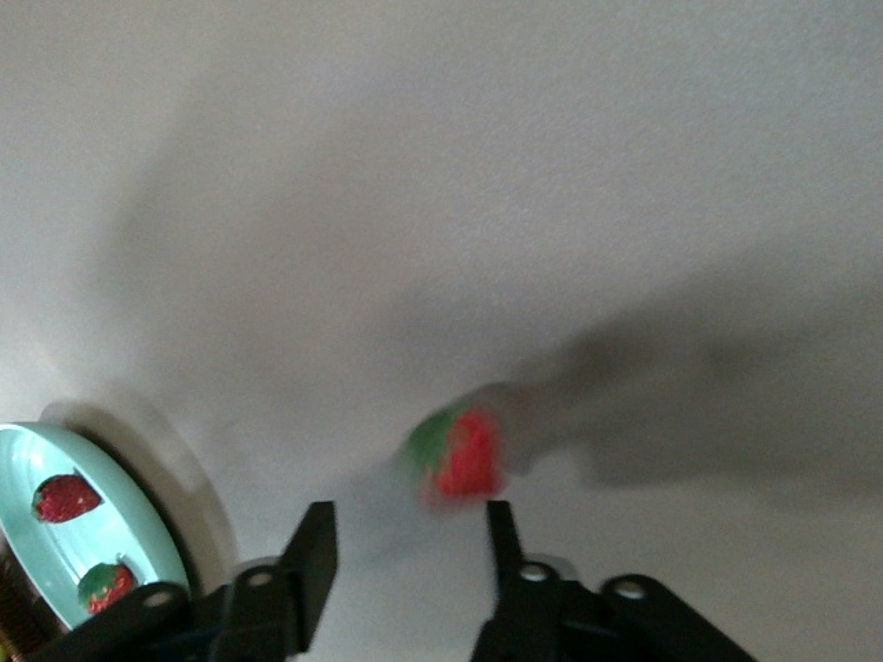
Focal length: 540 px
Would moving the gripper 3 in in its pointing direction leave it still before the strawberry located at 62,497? yes
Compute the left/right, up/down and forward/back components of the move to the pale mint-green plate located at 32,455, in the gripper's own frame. left: 10.1 in / down: 1.6 in / forward: 7.1 in
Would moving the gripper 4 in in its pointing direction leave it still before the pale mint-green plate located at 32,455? yes
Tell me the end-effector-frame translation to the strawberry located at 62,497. left: 8.9 in / down: 2.4 in / forward: 6.4 in
